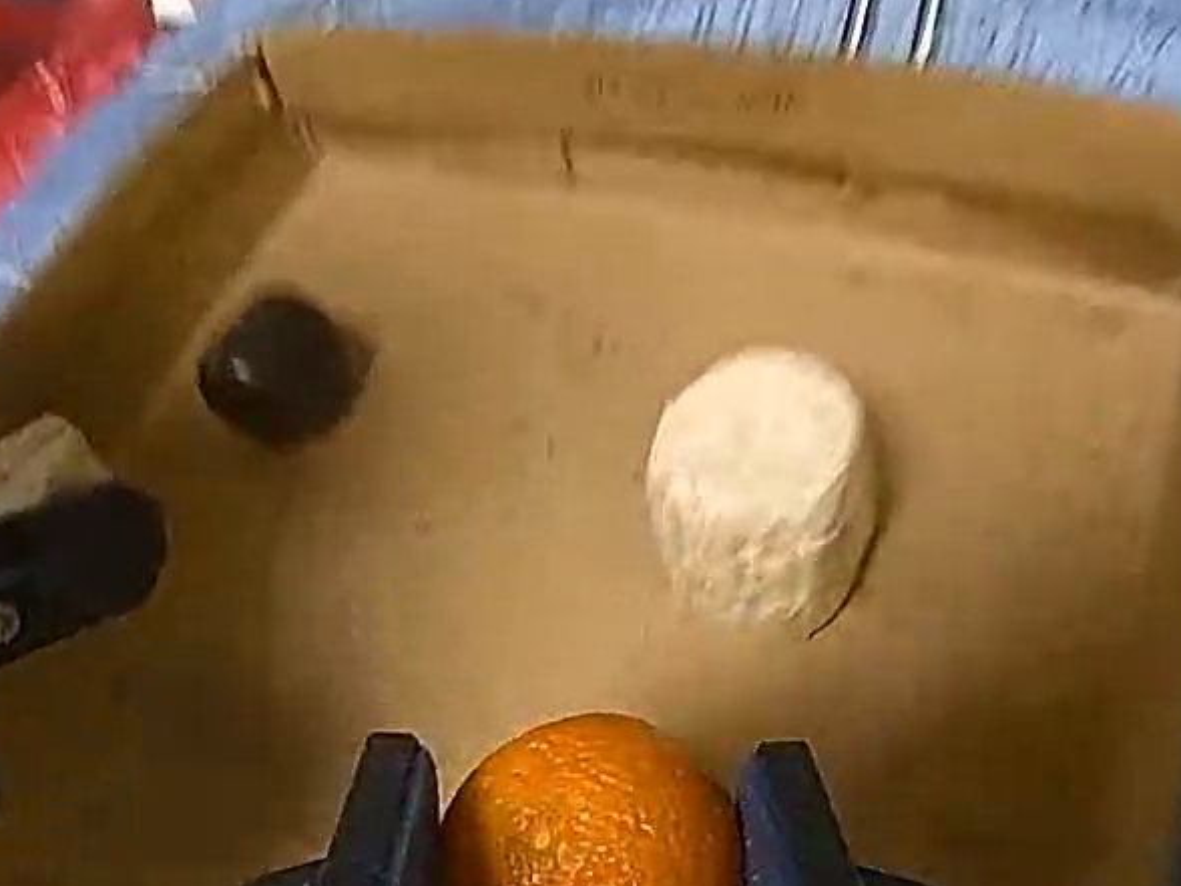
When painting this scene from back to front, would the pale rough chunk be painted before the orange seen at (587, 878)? Yes.
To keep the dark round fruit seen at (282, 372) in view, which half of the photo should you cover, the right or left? Right.
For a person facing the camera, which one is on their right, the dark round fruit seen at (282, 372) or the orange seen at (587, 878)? The dark round fruit.
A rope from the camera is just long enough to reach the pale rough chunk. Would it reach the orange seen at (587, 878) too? Yes.
